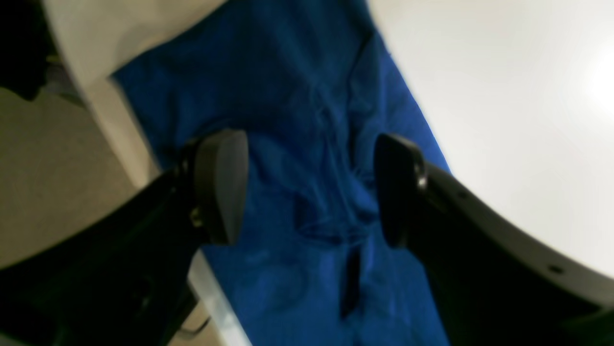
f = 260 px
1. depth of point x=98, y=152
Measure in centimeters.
90.9 centimeters
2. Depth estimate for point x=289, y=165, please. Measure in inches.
8.5 inches
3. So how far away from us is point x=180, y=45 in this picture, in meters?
0.212 meters
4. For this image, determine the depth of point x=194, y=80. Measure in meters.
0.213 meters
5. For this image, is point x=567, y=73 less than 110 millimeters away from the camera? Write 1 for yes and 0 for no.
0
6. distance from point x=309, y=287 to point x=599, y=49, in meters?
0.325 meters
